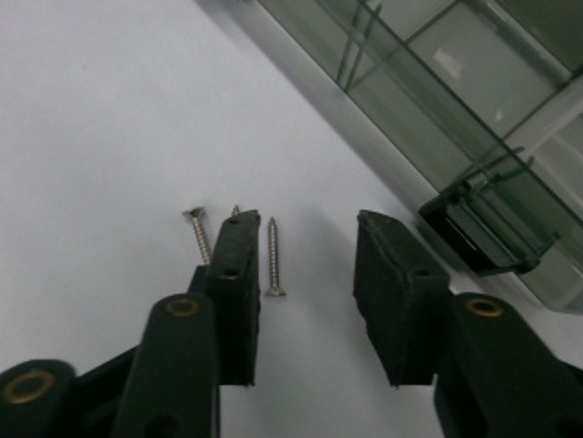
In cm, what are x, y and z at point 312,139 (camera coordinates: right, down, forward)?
(0.7, -2.6, 12.9)

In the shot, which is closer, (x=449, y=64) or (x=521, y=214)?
(x=521, y=214)

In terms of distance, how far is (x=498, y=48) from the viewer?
0.137 metres

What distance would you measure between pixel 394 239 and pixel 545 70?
9.9 cm

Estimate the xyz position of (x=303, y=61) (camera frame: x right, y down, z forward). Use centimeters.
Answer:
(0.4, -5.3, 13.4)

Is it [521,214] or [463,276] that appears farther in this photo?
[463,276]

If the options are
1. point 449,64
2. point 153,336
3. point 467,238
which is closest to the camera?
point 153,336

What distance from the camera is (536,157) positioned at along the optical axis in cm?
13.1

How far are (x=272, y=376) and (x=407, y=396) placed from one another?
0.040m

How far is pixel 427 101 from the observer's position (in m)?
0.096

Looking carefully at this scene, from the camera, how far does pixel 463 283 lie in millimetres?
124

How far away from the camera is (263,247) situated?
4.83 inches

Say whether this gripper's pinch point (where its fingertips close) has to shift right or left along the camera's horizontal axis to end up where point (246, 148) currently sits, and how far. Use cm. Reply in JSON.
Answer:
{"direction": "left", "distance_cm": 1.8}

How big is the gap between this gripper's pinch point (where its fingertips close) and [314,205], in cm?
1.7

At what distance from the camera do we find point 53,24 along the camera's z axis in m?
0.132

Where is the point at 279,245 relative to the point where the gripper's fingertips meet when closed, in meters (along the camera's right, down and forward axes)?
(-0.008, 0.002, 0.010)

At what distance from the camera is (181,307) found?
67mm

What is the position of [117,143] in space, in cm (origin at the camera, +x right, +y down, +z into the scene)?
(-5.6, -2.5, 12.6)

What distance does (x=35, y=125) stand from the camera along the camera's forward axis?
0.125 m

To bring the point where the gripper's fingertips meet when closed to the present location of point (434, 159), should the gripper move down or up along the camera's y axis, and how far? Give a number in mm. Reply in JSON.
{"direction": "up", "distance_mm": 23}

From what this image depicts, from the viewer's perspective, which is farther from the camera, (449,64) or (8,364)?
(449,64)

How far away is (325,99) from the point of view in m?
0.132

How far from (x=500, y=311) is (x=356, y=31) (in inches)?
2.83

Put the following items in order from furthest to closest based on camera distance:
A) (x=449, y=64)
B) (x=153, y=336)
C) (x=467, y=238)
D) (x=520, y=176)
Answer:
(x=449, y=64)
(x=467, y=238)
(x=520, y=176)
(x=153, y=336)

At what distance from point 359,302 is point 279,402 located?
3.7 centimetres

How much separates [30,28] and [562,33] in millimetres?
176

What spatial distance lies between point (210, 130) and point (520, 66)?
0.106m
